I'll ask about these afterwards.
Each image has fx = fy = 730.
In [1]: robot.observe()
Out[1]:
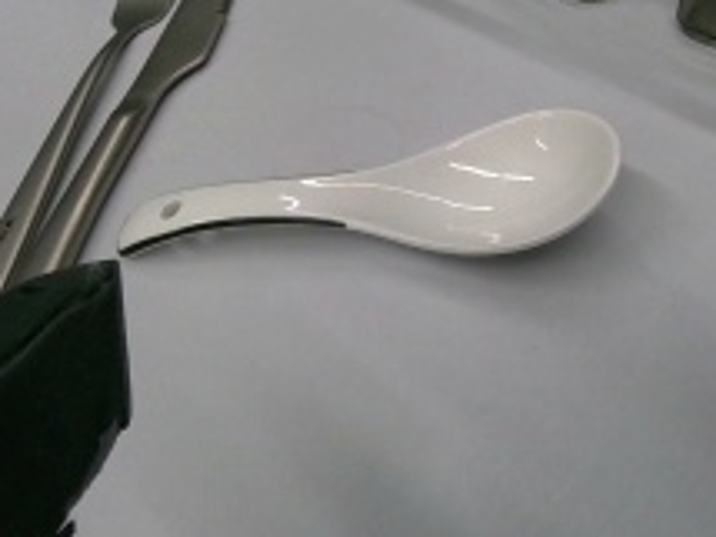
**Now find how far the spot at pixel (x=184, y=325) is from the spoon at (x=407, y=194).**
0.066 metres

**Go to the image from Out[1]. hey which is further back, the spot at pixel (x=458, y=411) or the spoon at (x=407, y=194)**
the spoon at (x=407, y=194)

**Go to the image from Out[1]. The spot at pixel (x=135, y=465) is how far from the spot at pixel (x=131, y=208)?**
0.080 metres

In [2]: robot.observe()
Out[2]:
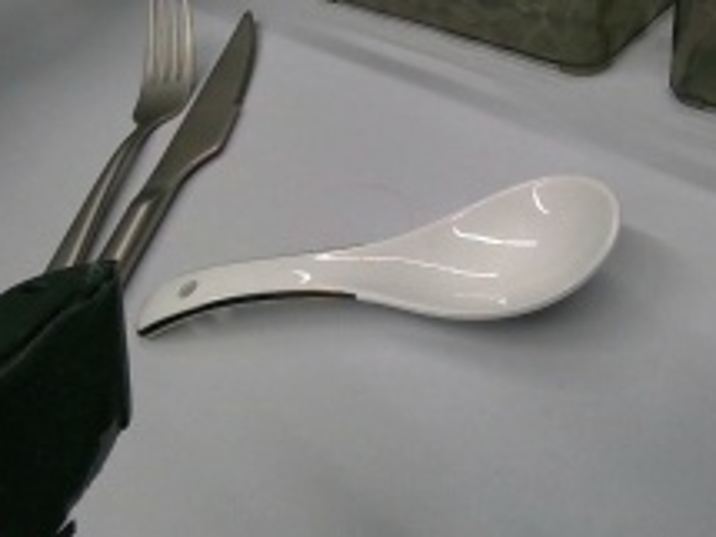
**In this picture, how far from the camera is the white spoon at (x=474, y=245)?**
0.196 metres

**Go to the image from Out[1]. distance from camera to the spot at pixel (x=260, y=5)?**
0.263 metres

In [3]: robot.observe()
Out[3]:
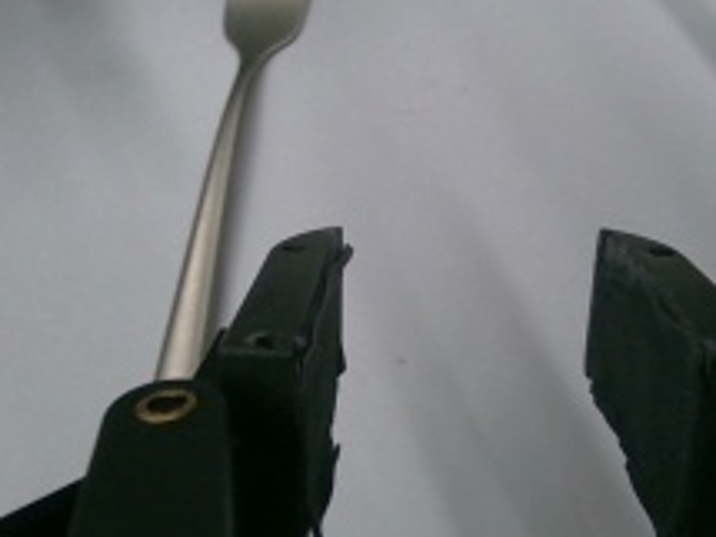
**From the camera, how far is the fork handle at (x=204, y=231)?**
0.183 metres

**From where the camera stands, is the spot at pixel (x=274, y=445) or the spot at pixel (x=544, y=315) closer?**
the spot at pixel (x=274, y=445)

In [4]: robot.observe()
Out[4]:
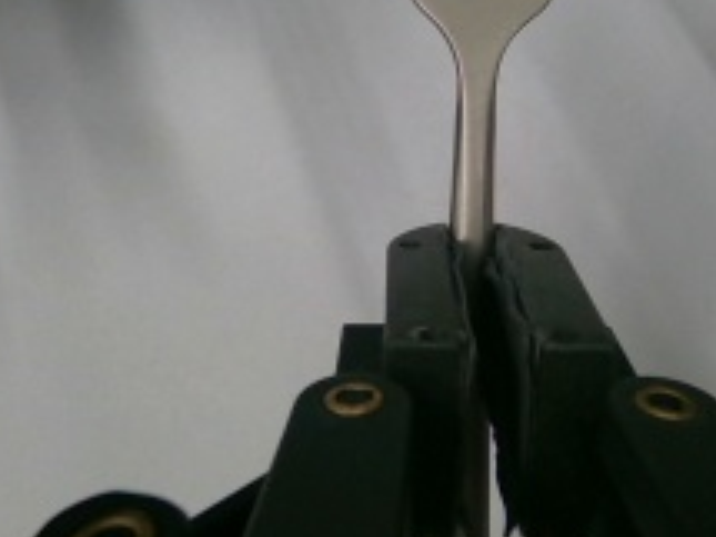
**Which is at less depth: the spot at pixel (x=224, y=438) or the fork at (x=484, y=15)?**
the fork at (x=484, y=15)

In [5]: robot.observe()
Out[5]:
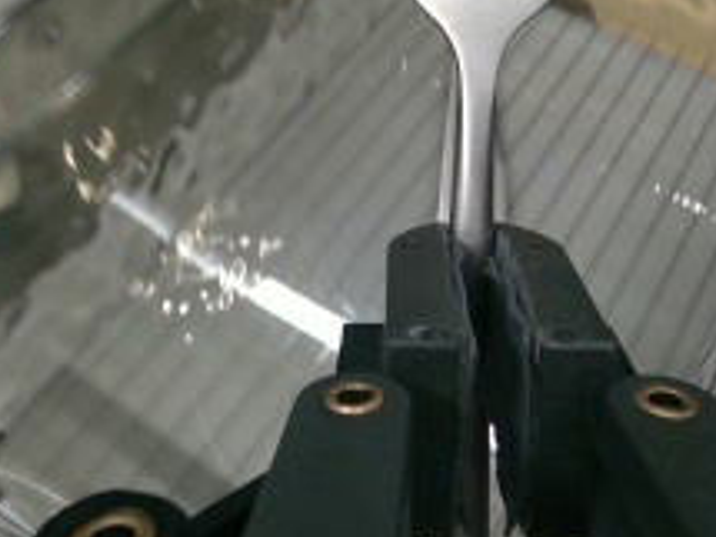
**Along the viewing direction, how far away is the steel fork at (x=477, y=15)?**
0.088 metres

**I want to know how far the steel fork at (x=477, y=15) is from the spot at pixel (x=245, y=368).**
0.137 metres

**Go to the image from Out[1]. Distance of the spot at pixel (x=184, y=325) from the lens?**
0.186 metres

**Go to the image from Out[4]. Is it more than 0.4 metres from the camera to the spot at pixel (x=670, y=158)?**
no

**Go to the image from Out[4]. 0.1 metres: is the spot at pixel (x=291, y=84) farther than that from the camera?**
yes

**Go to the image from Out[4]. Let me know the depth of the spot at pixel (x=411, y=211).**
0.174 metres

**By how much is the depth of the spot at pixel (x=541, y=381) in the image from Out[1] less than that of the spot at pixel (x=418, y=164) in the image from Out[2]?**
0.073 metres

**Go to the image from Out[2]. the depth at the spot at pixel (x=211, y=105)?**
0.280 metres

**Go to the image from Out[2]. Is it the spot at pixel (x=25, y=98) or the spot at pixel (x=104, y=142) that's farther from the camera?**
the spot at pixel (x=25, y=98)

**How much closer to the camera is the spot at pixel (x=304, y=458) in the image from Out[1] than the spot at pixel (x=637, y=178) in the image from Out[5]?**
0.071 metres

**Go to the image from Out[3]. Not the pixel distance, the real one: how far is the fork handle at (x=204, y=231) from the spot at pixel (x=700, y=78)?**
0.130 metres

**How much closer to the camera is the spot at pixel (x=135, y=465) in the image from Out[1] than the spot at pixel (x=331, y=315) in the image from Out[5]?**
0.042 metres

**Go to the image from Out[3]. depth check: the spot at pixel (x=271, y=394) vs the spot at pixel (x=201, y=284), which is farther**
the spot at pixel (x=201, y=284)

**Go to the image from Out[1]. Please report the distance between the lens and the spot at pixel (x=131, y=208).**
0.215 metres

